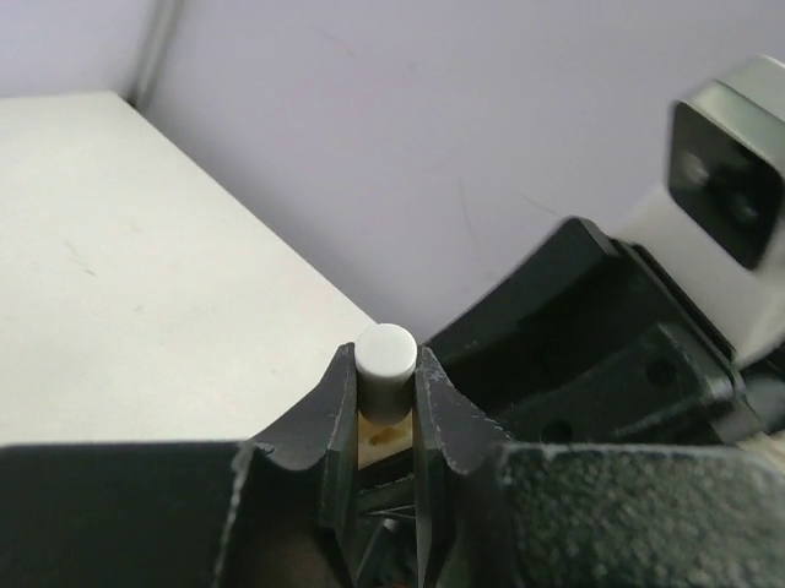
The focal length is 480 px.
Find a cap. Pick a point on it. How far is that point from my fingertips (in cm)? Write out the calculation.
Where the fingertips would meet: pixel (388, 357), depth ≈ 14.9 cm
Cap: pixel (386, 369), depth ≈ 11.7 cm
Forward = object depth - fingertip depth = 11.7 - 14.9 = -3.2 cm
Right of the fingertips ≈ 0.0 cm
Down from the fingertips ≈ -0.1 cm
Distance = √(forward² + right² + down²) = √((-3.2)² + 0.0² + (-0.1)²) = 3.2 cm
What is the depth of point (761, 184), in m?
0.12
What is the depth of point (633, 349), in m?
0.13
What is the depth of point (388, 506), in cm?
15.4
